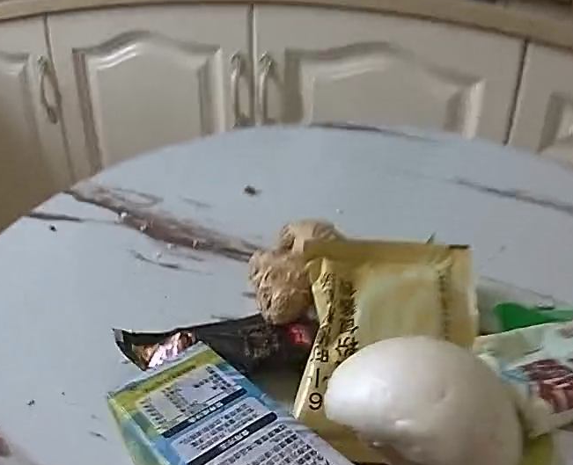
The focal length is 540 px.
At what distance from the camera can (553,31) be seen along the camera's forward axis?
66.7cm

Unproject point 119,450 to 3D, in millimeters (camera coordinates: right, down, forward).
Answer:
(-66, 83, 196)

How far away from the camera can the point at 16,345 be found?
9.67 inches

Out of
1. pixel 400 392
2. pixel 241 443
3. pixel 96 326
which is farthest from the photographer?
pixel 96 326

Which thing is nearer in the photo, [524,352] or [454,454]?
[454,454]

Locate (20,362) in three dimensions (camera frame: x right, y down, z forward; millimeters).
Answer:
(-127, 57, 236)

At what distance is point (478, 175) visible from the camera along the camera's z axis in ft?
1.329

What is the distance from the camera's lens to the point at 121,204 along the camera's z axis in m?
0.359

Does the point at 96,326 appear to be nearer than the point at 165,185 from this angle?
Yes

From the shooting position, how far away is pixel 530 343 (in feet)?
0.724

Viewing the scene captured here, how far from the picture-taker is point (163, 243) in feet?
1.043

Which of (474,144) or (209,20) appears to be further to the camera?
(209,20)

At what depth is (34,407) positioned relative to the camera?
0.213m

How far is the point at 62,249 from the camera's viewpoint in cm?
31.5

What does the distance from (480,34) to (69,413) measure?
711mm

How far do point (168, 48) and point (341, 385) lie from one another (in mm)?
797

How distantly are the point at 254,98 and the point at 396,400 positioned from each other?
0.755 m

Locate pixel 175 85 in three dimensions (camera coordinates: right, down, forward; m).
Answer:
(-0.182, -0.253, 0.896)

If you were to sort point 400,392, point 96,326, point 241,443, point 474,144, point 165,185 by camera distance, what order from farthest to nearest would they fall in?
point 474,144
point 165,185
point 96,326
point 400,392
point 241,443

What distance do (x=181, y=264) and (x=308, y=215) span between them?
0.287 feet

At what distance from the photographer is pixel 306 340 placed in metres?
0.229

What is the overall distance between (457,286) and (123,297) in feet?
0.541

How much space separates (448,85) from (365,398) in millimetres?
681
